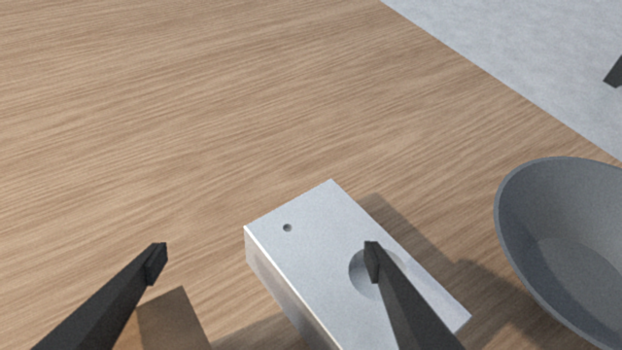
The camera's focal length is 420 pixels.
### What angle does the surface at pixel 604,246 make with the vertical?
Roughly 39 deg.

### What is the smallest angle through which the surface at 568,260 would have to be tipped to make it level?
Roughly 0 deg.

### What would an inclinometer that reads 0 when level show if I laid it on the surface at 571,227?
Roughly 51 deg.

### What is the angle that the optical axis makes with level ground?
Roughly 48 deg.

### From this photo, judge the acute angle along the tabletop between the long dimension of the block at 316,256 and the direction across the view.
Roughly 52 deg.

